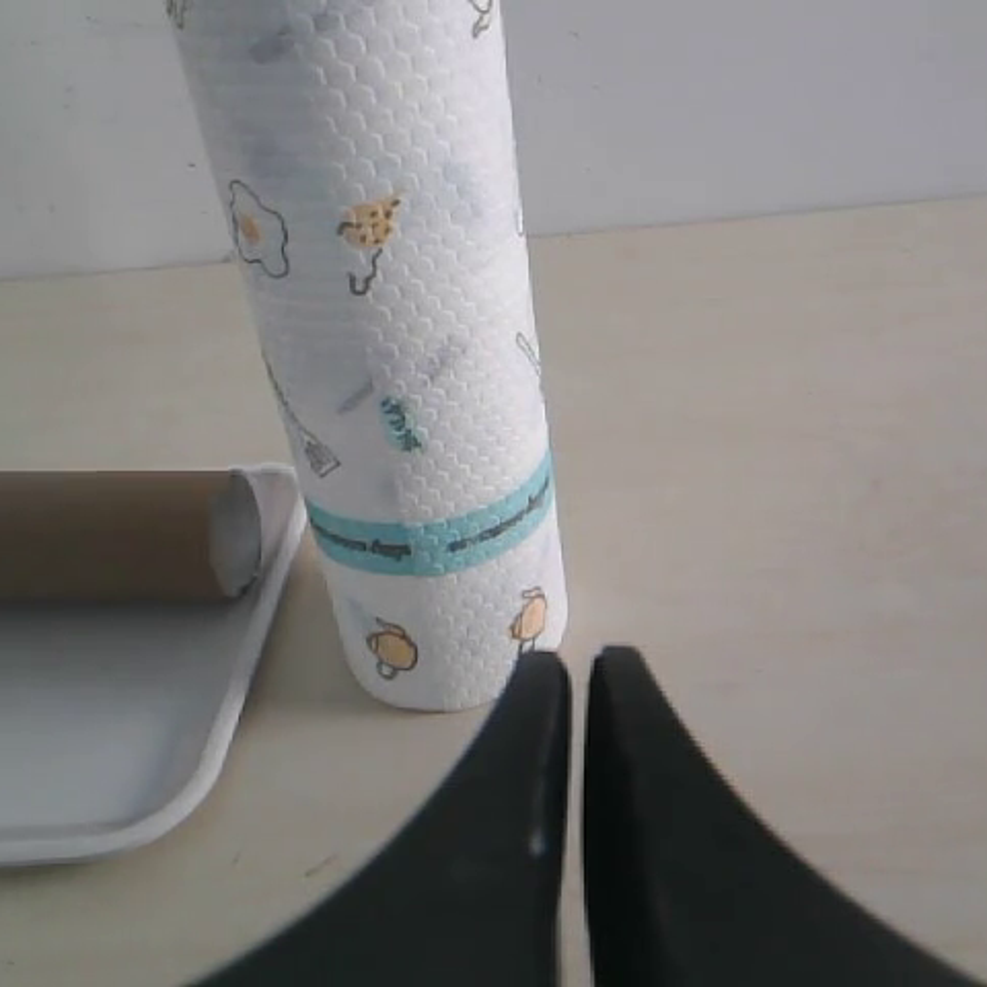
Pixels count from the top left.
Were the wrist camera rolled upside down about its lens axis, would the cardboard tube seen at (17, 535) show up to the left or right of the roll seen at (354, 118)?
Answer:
right
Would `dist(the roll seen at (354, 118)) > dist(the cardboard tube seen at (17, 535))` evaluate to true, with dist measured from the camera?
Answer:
no
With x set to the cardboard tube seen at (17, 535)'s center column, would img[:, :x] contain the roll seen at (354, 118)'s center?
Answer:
no
